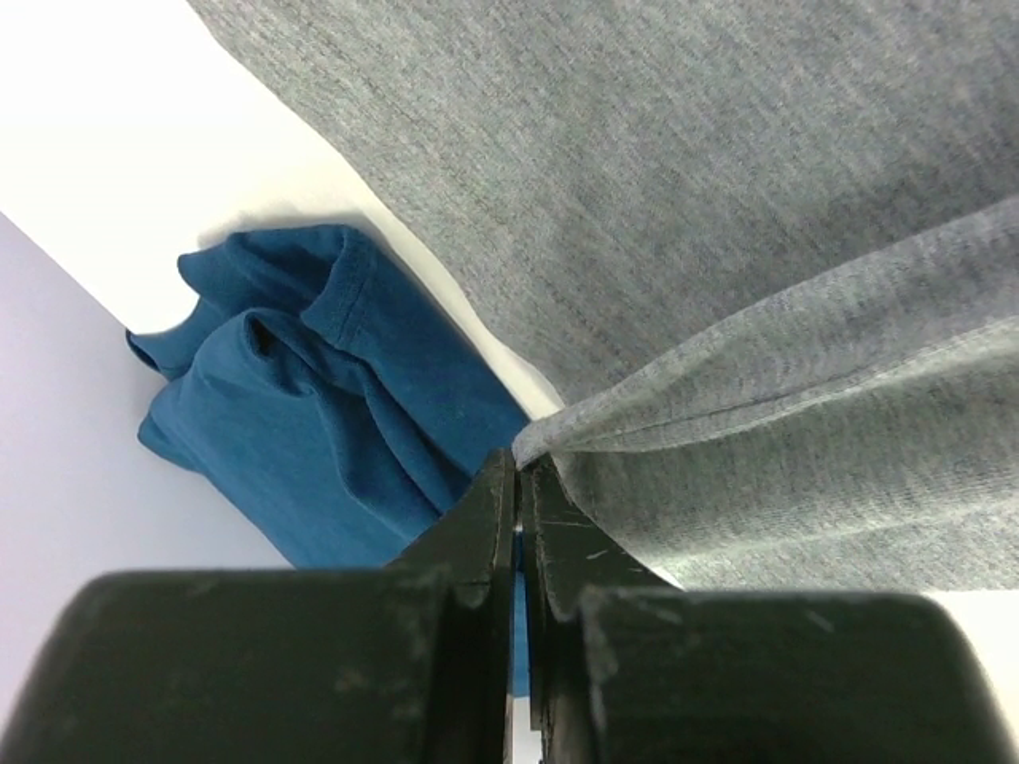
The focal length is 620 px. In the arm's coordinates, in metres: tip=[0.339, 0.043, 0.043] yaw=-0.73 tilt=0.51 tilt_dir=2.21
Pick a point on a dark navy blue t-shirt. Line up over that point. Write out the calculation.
Dark navy blue t-shirt: at (304, 400)
Spot straight below the gripper: (568, 397)
Error right in the picture: about -0.071 m
Error up in the picture: about -0.010 m
Picture right, in the arm's axes = (cos(yaw), sin(yaw)) = (cos(-0.73), sin(-0.73)) = (0.745, -0.667)
Picture up, in the arm's axes = (-sin(yaw), cos(yaw)) = (0.667, 0.745)
Move = error right * picture right + error up * picture up = -0.071 * (0.745, -0.667) + (-0.010) * (0.667, 0.745) = (-0.060, 0.040) m
Target = tip + move = (0.339, 0.043) + (-0.060, 0.040) = (0.279, 0.083) m
Distance to move = sqrt((-0.060)^2 + 0.040^2) = 0.072 m
Lined up before the move (within 0.02 m)? 0.072 >= 0.02, so no
